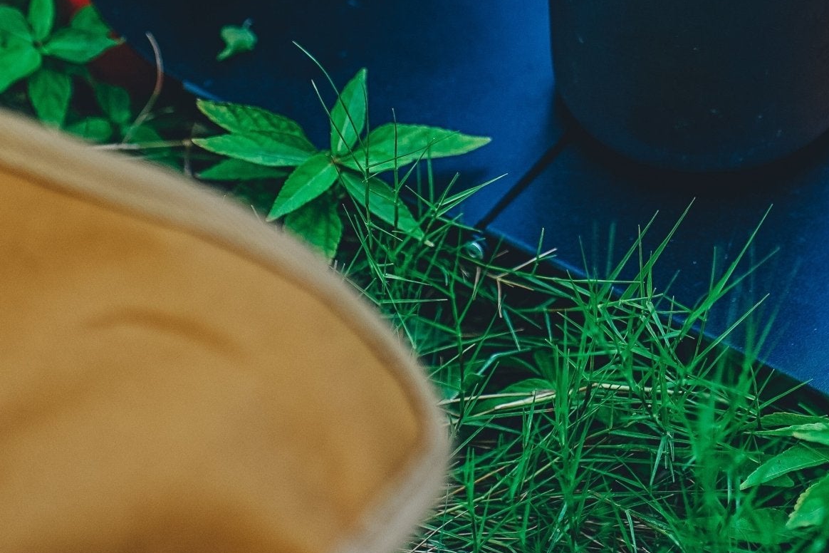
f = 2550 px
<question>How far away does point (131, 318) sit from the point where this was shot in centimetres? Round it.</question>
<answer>57 centimeters</answer>
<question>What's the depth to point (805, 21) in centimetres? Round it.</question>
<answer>74 centimeters</answer>
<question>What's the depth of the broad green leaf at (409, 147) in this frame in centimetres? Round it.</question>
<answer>77 centimeters</answer>
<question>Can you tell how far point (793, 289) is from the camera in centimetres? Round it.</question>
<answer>77 centimeters</answer>
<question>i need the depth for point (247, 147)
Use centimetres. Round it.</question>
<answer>78 centimeters</answer>
